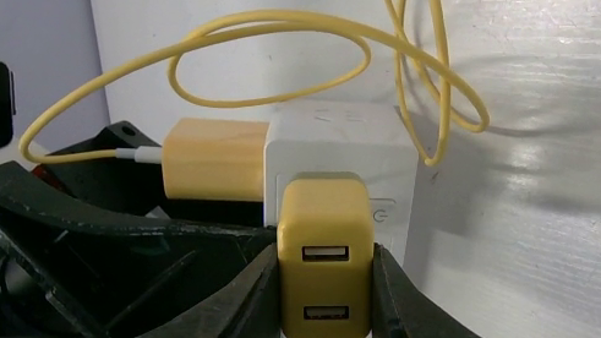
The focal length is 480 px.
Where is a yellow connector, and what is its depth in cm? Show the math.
Location: (326, 227)
Endpoints: (279, 259), (371, 259)
Size in pixels = 371 − 279 = 92 px
True size ≈ 2.4 cm
Depth = focal length × true size ÷ size in pixels = 480 × 2.4 ÷ 92 = 12.5 cm
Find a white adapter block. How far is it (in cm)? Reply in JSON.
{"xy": [315, 136], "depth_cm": 18.2}
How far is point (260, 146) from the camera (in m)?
0.196
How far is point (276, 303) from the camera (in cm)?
9.9
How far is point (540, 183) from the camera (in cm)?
18.6
